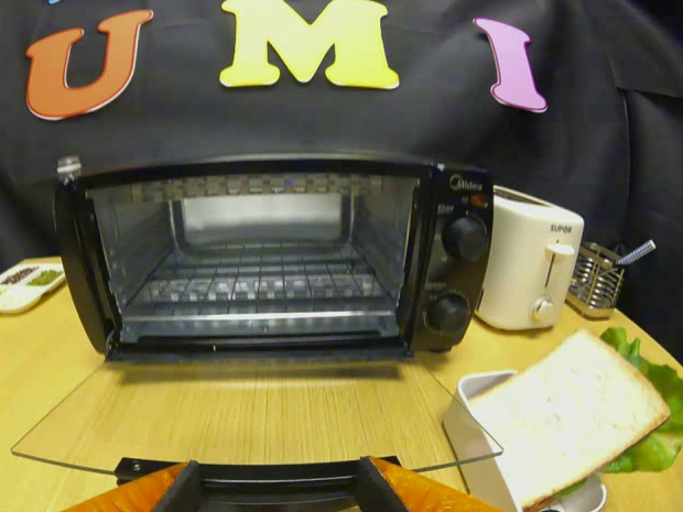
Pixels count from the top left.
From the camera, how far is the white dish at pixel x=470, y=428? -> 18.4 cm
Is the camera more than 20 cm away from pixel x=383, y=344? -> yes
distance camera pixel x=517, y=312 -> 34.2 cm
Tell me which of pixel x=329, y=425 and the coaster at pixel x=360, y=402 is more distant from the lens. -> not in view
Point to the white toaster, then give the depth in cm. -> x=531, y=259, 31.8 cm
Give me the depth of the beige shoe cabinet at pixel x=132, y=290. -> not in view
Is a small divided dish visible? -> yes
